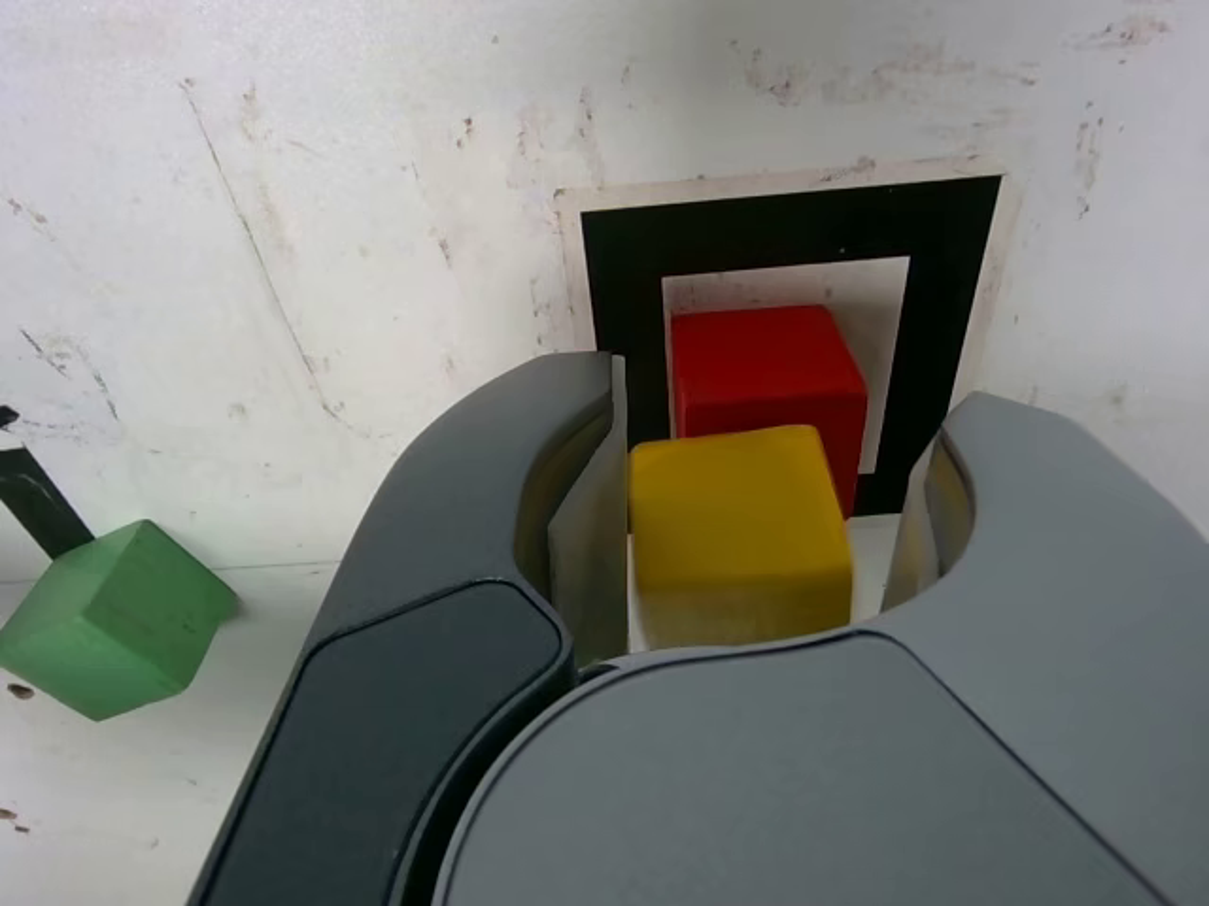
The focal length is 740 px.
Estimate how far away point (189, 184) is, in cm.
16.8
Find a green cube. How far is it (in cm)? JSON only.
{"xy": [110, 633], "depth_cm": 21.2}
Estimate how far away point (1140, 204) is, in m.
0.17
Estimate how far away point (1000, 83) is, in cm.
15.4
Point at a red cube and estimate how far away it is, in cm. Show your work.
Location: (752, 369)
Opposite edges: (677, 415), (866, 408)
Size in pixels = sqrt((866 - 677)^2 + (415 - 408)^2) = 189 px
Real size ≈ 4.1 cm
Distance = focal length * real size / size in pixels = 740 * 4.1 / 189 = 16.1 cm
